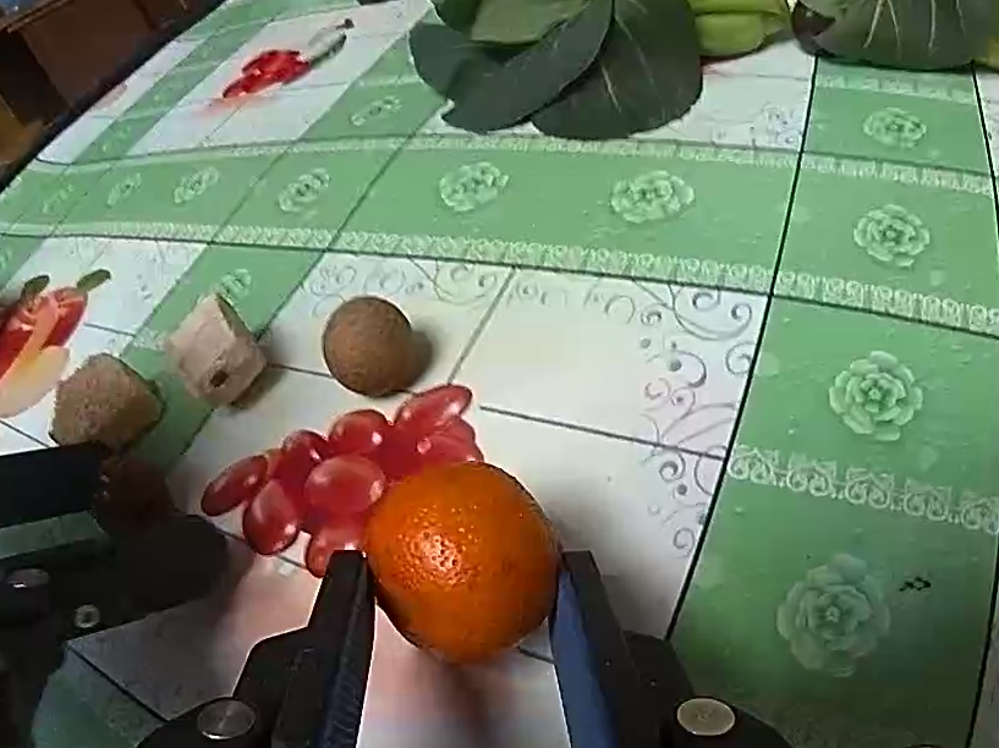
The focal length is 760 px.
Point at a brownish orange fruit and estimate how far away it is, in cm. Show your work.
Position in the image: (457, 544)
Opposite edges: (419, 473), (507, 648)
Apparent span = sqrt((507 - 419)**2 + (648 - 473)**2) = 196 px
Actual span ~ 3.1 cm
Depth = focal length * actual span / apparent span = 760 * 3.1 / 196 = 12.0 cm
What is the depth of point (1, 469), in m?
0.165
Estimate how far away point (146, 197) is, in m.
0.318
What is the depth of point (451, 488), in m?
0.115
